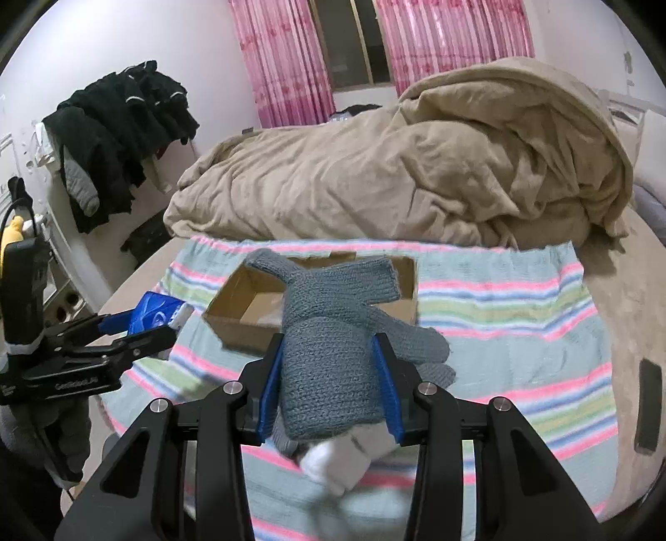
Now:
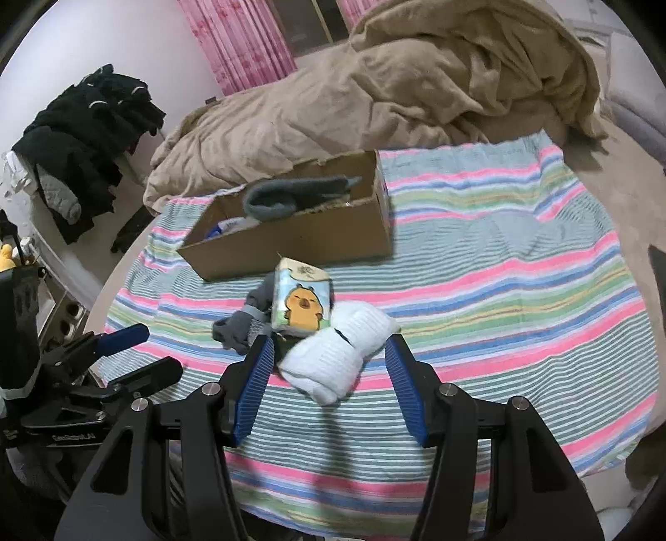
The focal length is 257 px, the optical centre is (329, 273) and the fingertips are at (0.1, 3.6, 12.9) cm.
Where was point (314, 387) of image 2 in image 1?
[326, 482]
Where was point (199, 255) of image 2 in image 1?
[224, 327]
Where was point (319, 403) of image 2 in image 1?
[329, 491]
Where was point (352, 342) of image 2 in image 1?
[364, 449]
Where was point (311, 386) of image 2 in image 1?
[324, 481]
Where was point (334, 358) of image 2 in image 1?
[346, 461]
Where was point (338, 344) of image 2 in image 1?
[352, 451]
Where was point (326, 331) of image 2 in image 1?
[343, 438]
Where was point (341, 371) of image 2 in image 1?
[351, 470]
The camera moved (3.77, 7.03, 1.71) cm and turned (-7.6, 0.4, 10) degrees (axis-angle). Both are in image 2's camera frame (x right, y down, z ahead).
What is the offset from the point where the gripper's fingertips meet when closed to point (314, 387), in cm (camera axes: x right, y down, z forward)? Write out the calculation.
Match in image 1: (326, 482)
Lens distortion: too large to triangulate
Estimated depth: about 16.7 cm
Right of the camera: about -1.1 cm
Down from the camera: about 8.0 cm
Offset = (right, down, depth) - fingertips = (-1.1, 8.0, 16.7) - (0.1, 3.6, 12.9) = (-1.2, 4.4, 3.8) cm
Between the fingers? no
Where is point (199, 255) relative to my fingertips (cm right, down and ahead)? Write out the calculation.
Match in image 1: (224, 327)
Lens distortion: too large to triangulate
Estimated depth: about 28.4 cm
Right of the camera: about -15.8 cm
Down from the camera: about -2.1 cm
Offset = (right, down, depth) - fingertips = (-15.8, -2.1, 28.4) - (0.1, 3.6, 12.9) = (-15.9, -5.7, 15.5) cm
Between the fingers? no
